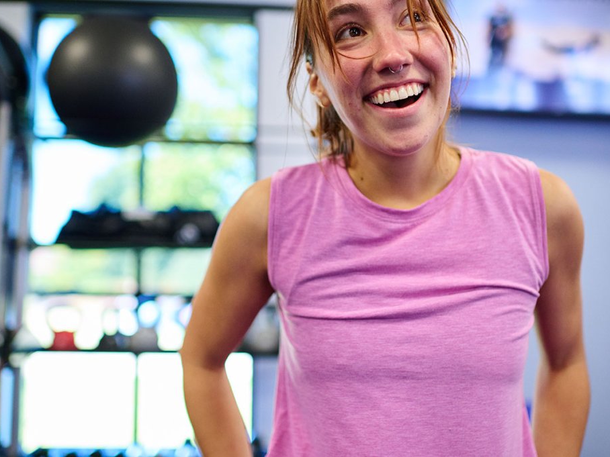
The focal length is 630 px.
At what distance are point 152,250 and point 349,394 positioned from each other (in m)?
3.25

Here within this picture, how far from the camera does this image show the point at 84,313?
3810mm

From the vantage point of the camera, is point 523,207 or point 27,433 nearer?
point 523,207

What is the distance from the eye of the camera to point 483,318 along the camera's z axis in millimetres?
847

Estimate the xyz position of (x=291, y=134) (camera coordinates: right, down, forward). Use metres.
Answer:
(-0.08, -0.56, 3.71)

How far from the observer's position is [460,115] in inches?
143

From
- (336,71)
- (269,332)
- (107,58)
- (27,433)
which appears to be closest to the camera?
(336,71)

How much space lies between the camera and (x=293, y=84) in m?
1.06

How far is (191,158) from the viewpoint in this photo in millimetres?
4018

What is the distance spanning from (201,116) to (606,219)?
255 cm

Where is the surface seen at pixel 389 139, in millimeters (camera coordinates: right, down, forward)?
(114, -120, 852)

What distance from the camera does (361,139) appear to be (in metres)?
0.90

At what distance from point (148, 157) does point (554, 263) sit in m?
3.36

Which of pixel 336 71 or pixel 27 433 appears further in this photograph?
pixel 27 433

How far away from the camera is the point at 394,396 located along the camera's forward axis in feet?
2.72

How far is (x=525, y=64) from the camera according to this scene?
11.5ft

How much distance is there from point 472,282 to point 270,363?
9.73 feet

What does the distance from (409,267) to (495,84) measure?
115 inches

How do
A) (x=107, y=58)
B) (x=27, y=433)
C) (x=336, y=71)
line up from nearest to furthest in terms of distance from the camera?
1. (x=336, y=71)
2. (x=107, y=58)
3. (x=27, y=433)

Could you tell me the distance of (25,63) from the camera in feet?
9.56

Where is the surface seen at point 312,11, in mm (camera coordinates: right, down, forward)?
(10, -305, 881)

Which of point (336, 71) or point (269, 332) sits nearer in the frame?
point (336, 71)

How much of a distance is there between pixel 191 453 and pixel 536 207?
2.78 m
